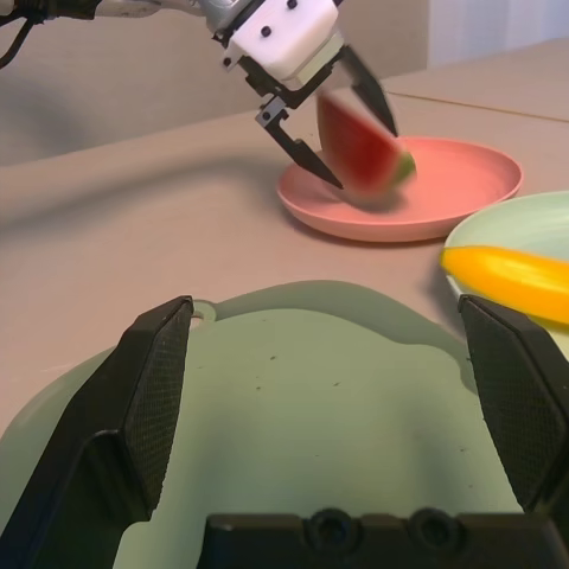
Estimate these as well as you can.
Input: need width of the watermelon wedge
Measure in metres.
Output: That'd be about 0.048 m.
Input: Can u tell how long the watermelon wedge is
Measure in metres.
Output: That's around 0.086 m.
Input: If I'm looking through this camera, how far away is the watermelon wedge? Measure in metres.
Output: It's roughly 0.345 m from the lens.
